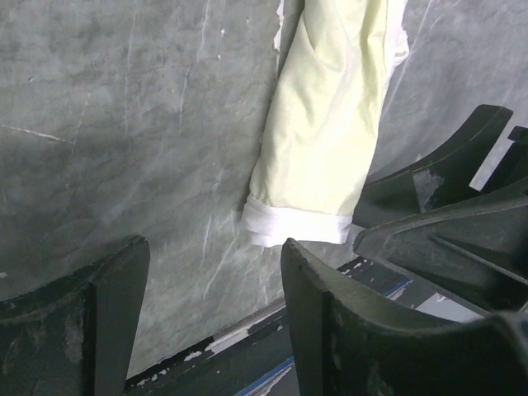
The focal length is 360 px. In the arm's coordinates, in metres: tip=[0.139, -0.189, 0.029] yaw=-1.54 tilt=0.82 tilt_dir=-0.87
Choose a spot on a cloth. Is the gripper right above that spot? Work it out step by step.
Cloth: at (348, 49)
Where the gripper would land: (184, 223)
Gap right in the image ≈ 0.076 m
Gap up in the image ≈ 0.075 m
Image right, in the arm's axes = (cos(yaw), sin(yaw)) = (cos(-1.54), sin(-1.54)) = (0.031, -1.000)
Image up, in the arm's axes = (-sin(yaw), cos(yaw)) = (1.000, 0.031)
Move = gap right * image right + gap up * image up = 0.076 * (0.031, -1.000) + 0.075 * (1.000, 0.031) = (0.077, -0.074) m
New position = tip + move = (0.139, -0.189) + (0.077, -0.074) = (0.216, -0.263) m
Length of the move = sqrt(0.077^2 + (-0.074)^2) = 0.107 m
Lined up (within 0.02 m)? 0.107 >= 0.02, so no
